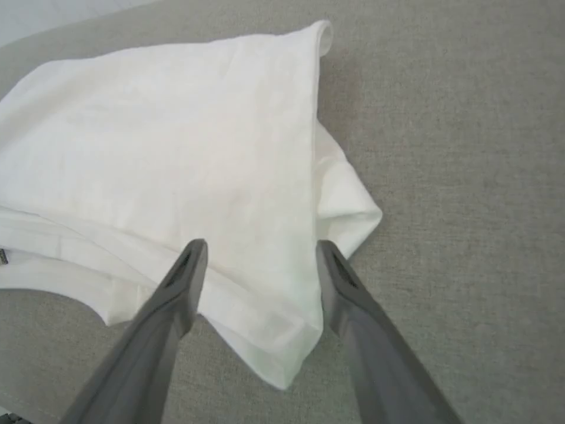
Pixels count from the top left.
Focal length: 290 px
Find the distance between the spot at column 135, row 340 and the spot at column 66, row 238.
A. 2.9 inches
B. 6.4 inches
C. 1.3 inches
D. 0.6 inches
B

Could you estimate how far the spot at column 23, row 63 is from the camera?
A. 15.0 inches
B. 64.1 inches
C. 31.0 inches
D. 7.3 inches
A

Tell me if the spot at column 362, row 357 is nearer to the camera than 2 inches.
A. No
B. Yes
A

